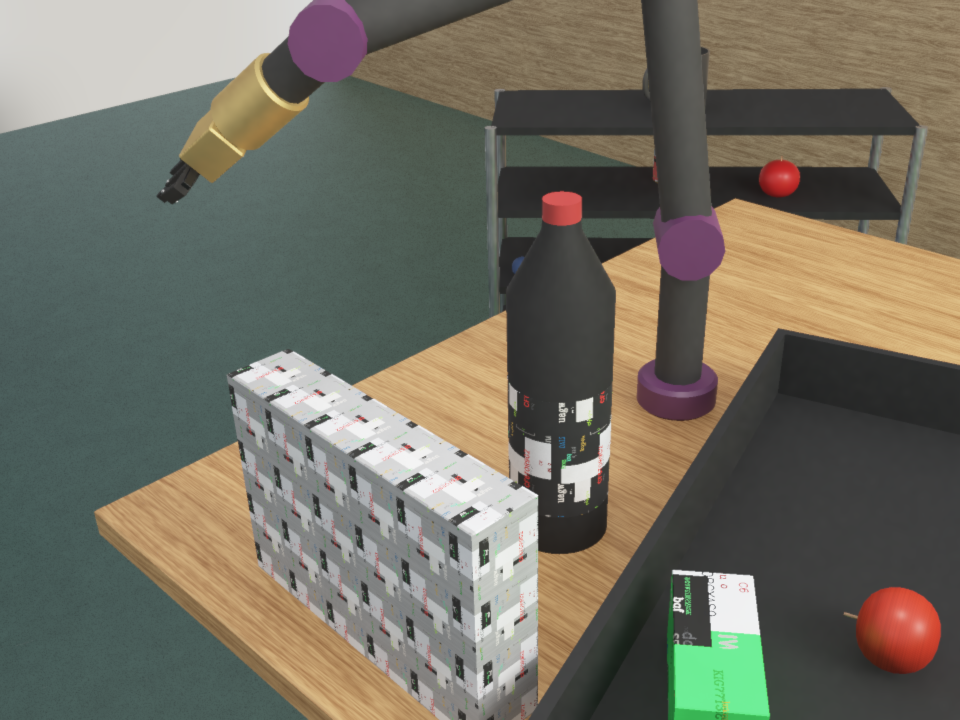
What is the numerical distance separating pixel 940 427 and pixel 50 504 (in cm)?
181.7

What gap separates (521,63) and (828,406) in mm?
3420

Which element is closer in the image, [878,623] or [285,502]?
[878,623]

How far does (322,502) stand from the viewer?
30.63 inches

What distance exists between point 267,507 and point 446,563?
23.6 cm

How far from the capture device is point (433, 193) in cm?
379.8

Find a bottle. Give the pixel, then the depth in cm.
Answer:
(561, 378), 83.4 cm

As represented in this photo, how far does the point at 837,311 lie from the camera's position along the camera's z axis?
1.31 metres

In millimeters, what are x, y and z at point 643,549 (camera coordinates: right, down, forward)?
(125, 145, 809)

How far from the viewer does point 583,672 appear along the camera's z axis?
0.72m

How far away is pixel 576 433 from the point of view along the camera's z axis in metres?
0.86

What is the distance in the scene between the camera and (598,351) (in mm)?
834

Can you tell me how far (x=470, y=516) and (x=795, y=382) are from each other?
0.58 m

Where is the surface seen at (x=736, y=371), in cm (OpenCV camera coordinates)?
(28.8, 1.3, 118.7)

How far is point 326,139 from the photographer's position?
4387mm

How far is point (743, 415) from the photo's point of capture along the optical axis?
3.294 ft

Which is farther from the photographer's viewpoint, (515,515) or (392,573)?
(392,573)

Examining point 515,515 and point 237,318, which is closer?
point 515,515
